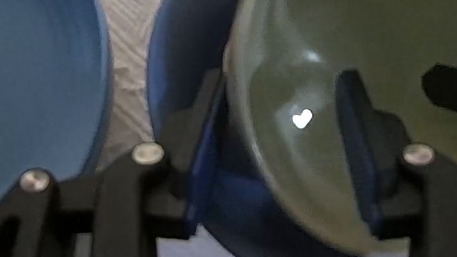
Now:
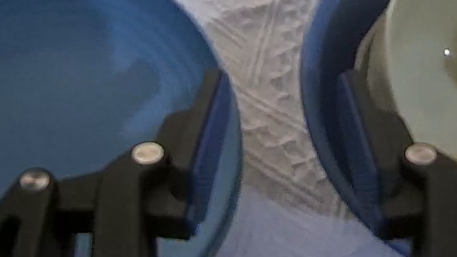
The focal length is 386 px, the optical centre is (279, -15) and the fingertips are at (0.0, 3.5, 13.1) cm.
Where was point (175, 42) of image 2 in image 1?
out of view
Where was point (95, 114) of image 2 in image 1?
out of view
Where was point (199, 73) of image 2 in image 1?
[86, 27]
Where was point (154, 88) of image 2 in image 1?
[46, 38]
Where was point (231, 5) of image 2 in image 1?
out of view
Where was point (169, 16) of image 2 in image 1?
out of view
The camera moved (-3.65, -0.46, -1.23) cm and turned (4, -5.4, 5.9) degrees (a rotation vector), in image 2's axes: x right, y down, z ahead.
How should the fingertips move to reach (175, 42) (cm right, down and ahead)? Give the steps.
Match in image 1: out of view, so can't triangulate
Estimated depth ≈ 20.3 cm
Right of the camera ≈ -5.6 cm
Down from the camera ≈ 3.1 cm
Offset = (right, down, depth) − fingertips = (-5.6, 3.1, 20.3) − (0.0, 3.5, 13.1) = (-5.6, -0.4, 7.2) cm
Between the fingers? no
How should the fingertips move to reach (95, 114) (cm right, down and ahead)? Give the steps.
Match in image 1: out of view, so can't triangulate
Estimated depth ≈ 19.1 cm
Right of the camera ≈ -10.3 cm
Down from the camera ≈ 7.2 cm
Offset = (right, down, depth) − fingertips = (-10.3, 7.2, 19.1) − (0.0, 3.5, 13.1) = (-10.3, 3.7, 6.0) cm
Between the fingers? no
